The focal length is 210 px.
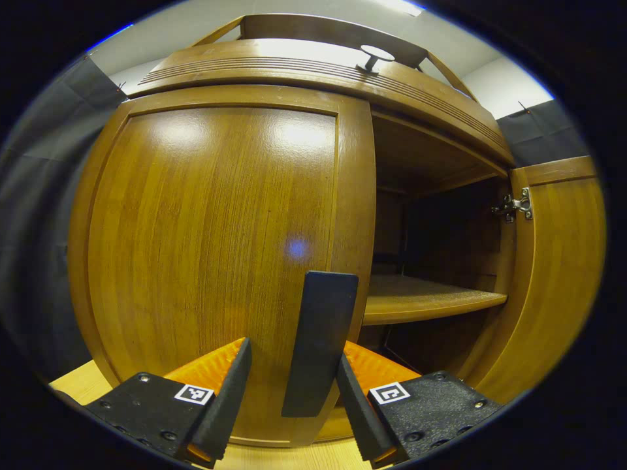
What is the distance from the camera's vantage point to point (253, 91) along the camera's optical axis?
0.448ft

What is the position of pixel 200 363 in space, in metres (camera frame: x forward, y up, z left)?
(0.082, -0.081, 0.060)

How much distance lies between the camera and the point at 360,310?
0.465ft

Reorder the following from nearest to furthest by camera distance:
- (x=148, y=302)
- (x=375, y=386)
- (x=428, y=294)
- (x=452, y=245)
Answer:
(x=375, y=386) → (x=148, y=302) → (x=428, y=294) → (x=452, y=245)

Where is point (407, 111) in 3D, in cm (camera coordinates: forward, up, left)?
(16.8, 14.6, -10.3)

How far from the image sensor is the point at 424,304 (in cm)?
19.3

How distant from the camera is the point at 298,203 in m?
0.144

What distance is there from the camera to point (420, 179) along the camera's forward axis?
0.344 metres

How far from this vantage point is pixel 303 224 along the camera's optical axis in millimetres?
143

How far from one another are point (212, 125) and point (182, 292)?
0.482 feet

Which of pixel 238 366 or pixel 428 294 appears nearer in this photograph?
pixel 238 366

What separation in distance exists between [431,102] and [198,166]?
0.854 feet

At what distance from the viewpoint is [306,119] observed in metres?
0.147

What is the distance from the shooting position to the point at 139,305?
0.113m

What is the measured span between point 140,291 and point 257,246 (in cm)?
10.4

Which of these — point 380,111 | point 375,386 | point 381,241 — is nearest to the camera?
point 375,386

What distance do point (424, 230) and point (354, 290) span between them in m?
0.405

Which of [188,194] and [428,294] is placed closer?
[188,194]

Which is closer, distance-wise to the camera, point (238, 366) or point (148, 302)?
point (238, 366)

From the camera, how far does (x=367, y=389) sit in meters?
0.069

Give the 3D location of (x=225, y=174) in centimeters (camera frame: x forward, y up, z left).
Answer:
(13.4, 4.9, 6.2)

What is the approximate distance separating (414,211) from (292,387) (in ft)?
1.636

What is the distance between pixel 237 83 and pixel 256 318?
0.767 ft
